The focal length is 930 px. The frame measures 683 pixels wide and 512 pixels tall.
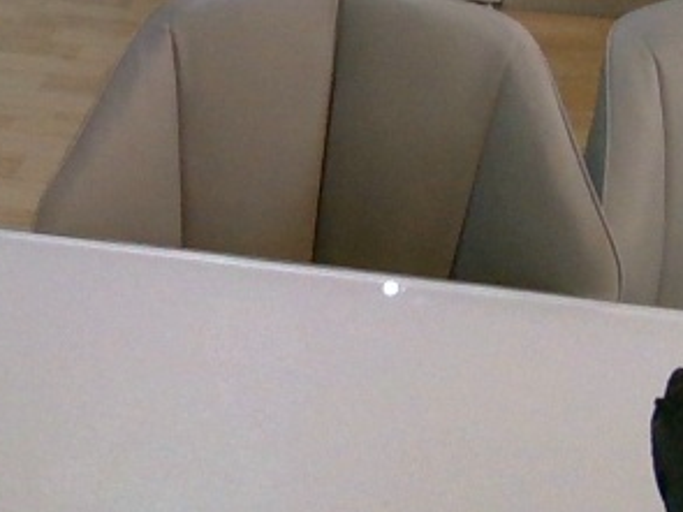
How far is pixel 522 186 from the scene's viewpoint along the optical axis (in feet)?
2.555

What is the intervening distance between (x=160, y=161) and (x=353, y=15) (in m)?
0.203

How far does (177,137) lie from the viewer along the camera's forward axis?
78.1 centimetres

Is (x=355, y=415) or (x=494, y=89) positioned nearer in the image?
(x=355, y=415)

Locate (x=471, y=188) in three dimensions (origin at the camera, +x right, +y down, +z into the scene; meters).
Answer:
(0.107, -0.058, 0.808)

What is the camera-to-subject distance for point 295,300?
723mm

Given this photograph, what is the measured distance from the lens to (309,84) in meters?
0.780

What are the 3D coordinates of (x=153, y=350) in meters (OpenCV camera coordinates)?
(-0.132, 0.067, 0.646)

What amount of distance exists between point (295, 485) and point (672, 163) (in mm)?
469

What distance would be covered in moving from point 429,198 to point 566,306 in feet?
0.475

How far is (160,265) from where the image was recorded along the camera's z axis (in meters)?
0.739

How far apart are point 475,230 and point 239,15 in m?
0.271

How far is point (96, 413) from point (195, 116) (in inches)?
11.49

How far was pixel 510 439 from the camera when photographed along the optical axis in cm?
61.8

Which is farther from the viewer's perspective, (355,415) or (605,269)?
(605,269)

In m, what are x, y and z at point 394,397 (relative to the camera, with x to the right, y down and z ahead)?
(0.033, 0.093, 0.636)

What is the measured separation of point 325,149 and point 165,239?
0.531 ft

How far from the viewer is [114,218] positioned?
2.542 ft

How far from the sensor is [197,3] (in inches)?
29.71

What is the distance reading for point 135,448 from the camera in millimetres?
565
